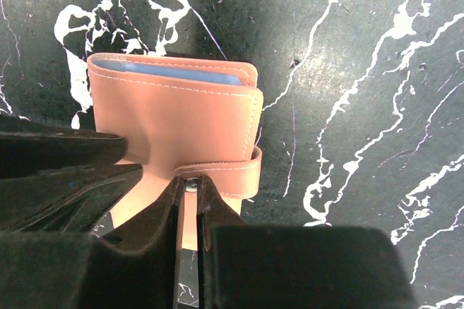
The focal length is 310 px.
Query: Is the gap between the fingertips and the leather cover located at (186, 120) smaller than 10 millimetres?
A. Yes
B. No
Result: B
